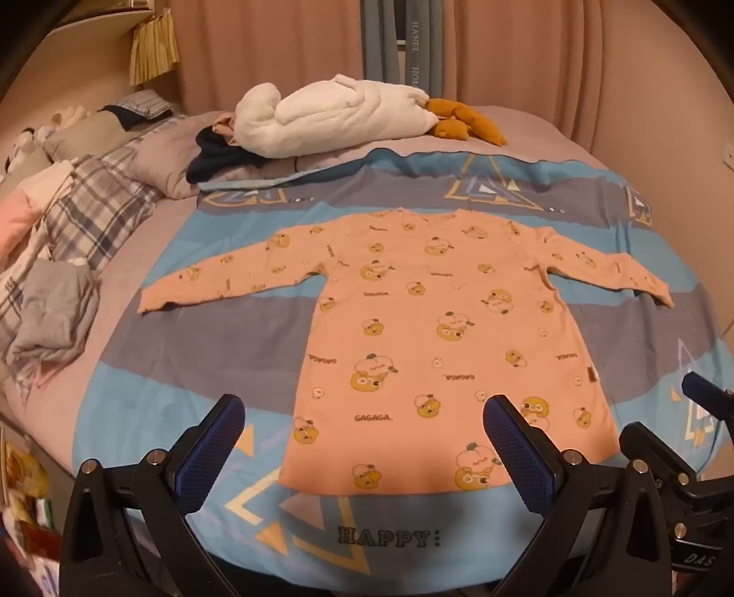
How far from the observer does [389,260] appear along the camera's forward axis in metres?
0.408

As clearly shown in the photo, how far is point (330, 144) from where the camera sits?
1.904 feet

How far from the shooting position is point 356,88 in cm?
52.3

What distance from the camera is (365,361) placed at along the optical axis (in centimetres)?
29.8

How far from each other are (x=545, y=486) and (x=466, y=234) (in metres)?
0.439

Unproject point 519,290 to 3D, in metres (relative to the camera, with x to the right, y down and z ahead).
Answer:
(0.216, -0.034, 0.354)

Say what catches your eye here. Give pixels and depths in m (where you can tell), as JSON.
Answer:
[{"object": "blue quilt", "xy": [152, 330], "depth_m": 0.344}, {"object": "white plush toy", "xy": [330, 114], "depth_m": 0.521}, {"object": "pink shirt", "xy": [431, 330], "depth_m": 0.321}, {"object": "crumpled grey garment", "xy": [55, 317]}]

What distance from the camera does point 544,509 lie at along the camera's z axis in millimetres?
53

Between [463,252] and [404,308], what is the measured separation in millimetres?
156

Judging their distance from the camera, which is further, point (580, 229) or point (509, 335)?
point (580, 229)

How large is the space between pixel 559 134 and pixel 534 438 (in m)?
1.334

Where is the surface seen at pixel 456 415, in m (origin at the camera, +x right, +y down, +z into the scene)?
(0.087, 0.097, 0.251)

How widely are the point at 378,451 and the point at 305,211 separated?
1.521 ft

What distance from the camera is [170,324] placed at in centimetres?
35.1

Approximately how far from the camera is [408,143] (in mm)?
585

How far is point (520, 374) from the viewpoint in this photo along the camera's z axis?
0.895ft

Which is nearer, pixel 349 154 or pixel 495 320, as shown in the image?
pixel 495 320

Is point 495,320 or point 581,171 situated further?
point 581,171
